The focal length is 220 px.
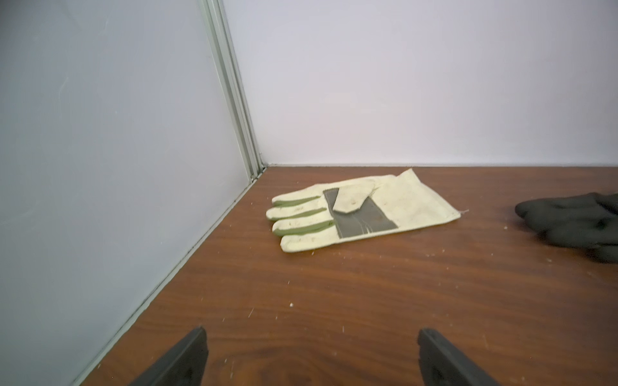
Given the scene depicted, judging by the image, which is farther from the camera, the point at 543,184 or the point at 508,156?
the point at 508,156

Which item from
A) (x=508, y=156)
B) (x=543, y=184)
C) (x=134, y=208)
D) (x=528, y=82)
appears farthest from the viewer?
(x=508, y=156)

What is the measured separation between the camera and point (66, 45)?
0.743ft

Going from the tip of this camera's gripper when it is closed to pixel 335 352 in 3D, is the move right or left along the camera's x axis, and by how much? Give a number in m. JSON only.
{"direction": "right", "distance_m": 0.022}

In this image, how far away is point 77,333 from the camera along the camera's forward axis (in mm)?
234

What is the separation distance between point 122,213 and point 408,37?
19.83 inches

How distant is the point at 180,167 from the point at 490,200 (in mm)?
481

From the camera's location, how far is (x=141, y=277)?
30.0cm

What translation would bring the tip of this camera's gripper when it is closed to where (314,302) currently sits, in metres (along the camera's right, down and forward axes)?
(0.005, 0.039, 0.128)

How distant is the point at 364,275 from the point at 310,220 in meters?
0.108

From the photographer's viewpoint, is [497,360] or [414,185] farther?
[414,185]

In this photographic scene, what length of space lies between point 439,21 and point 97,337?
63.0 centimetres

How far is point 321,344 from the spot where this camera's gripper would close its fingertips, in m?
0.114

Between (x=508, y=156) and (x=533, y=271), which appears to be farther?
(x=508, y=156)

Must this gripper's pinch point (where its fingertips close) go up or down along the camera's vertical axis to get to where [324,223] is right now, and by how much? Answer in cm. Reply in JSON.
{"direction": "up", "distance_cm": 3.2}

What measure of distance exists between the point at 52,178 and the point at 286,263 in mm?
255

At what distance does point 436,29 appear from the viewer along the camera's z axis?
0.354 metres

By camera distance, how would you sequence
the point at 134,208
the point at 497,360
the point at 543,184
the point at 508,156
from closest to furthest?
the point at 497,360, the point at 134,208, the point at 543,184, the point at 508,156

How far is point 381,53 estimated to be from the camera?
15.32 inches

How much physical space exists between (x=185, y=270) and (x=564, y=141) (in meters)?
0.639

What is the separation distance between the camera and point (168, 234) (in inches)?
13.32

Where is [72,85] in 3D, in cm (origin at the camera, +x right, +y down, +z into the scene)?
(-25.3, -12.5, 23.2)

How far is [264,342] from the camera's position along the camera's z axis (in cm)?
19.8

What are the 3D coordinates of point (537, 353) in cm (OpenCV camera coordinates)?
(17.7, 10.3, 16.6)

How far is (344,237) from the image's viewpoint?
28.6 cm

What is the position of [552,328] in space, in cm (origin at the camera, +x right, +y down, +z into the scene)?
(20.1, 9.1, 17.8)

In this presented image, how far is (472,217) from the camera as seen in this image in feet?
0.950
